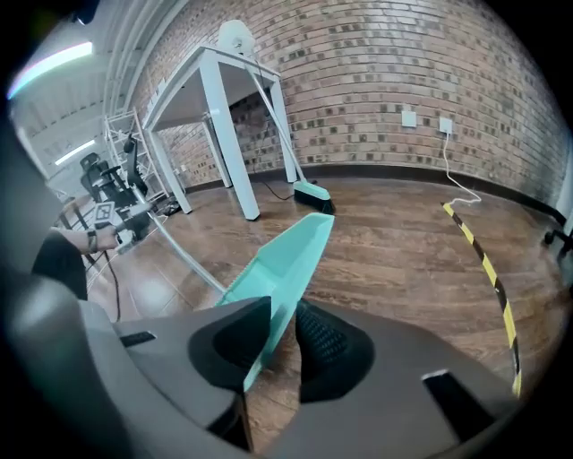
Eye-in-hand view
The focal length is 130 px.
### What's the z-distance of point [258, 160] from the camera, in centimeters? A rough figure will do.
100 cm

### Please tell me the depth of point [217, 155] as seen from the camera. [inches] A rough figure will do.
41 in

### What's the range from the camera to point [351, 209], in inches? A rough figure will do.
20 in

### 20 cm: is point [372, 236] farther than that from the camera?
yes

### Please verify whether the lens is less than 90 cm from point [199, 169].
no

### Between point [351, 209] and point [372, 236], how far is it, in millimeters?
172 mm

